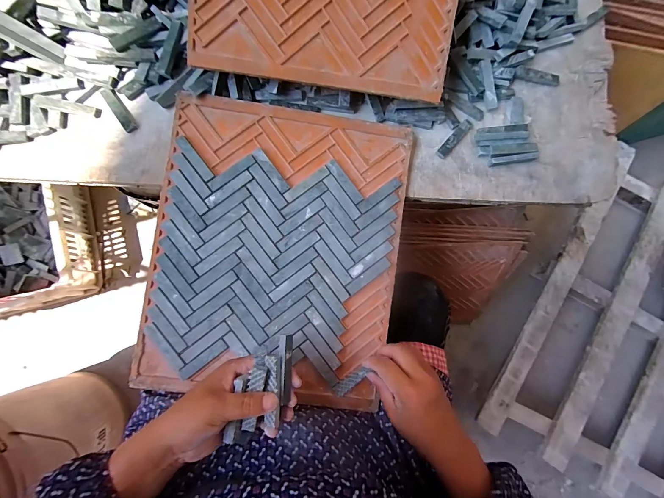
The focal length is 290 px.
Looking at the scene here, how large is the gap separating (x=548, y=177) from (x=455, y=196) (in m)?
0.127

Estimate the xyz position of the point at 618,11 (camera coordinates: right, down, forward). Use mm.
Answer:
(544, -451, 552)

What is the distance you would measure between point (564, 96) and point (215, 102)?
0.468 m

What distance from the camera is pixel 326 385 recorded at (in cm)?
37.2

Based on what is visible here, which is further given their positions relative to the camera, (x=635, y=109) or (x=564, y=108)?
(x=635, y=109)

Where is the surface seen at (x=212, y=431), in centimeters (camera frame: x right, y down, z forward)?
(-10.5, 16.0, 25.6)

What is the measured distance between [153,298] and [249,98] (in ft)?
0.925

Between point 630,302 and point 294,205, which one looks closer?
point 294,205

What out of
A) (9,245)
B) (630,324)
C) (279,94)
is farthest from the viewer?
(630,324)

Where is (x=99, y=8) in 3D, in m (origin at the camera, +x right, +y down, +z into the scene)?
(-0.272, -0.281, 0.341)

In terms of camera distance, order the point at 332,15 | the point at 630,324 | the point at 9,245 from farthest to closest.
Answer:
1. the point at 630,324
2. the point at 9,245
3. the point at 332,15

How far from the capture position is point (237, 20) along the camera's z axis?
0.326 m

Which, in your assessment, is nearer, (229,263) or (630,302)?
(229,263)

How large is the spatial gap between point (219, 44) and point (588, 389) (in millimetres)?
1099

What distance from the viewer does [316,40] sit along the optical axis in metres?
0.336

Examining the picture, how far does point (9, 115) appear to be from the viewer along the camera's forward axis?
13.52 inches

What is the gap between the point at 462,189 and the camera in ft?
1.268

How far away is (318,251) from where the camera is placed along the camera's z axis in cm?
37.0

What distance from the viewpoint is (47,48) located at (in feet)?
1.129

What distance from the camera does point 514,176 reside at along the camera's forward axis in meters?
0.390

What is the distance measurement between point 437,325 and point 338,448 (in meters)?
0.246

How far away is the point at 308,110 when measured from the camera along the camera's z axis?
1.250 ft

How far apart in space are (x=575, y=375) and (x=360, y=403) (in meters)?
0.758
